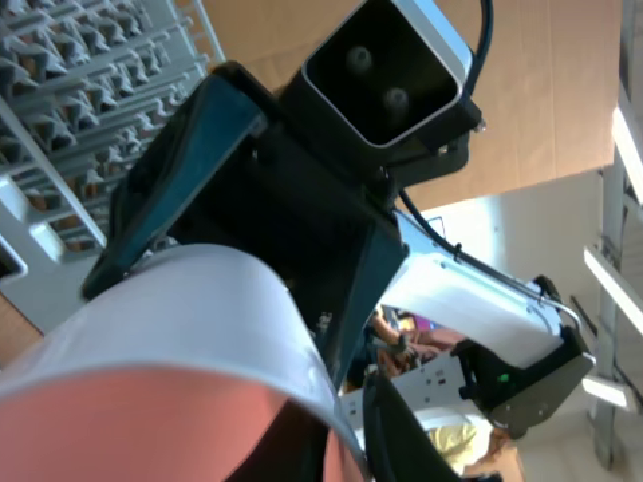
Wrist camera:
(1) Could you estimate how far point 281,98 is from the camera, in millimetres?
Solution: about 174 millimetres
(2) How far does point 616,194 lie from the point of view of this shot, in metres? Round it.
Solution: about 3.28 metres
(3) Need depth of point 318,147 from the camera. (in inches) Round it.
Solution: about 7 inches
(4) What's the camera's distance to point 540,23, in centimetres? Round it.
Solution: about 74 centimetres
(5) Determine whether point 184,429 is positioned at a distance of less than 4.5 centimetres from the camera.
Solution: no
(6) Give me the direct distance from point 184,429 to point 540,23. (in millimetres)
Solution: about 871 millimetres
